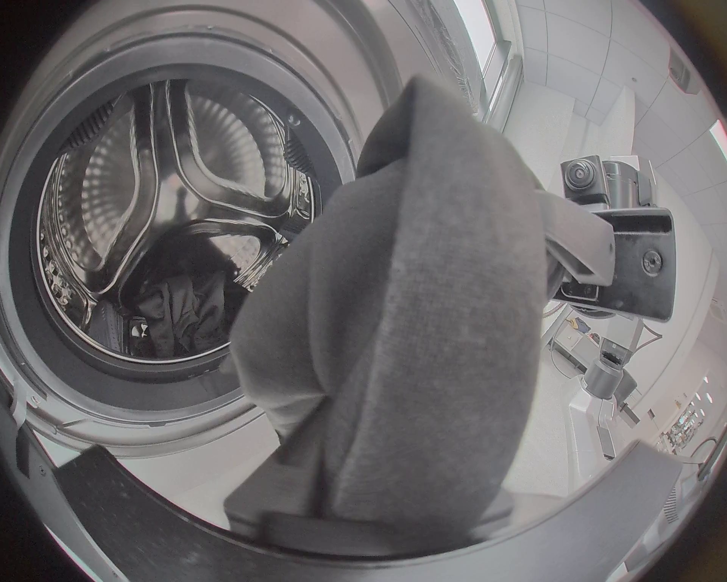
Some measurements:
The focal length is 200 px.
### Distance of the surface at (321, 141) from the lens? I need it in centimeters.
12 centimetres.

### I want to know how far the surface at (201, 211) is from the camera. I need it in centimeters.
27 centimetres.

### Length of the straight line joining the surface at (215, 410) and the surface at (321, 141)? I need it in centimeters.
29 centimetres.

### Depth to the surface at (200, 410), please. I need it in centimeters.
16 centimetres.

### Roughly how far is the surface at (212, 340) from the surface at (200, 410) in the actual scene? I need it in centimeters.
10 centimetres.

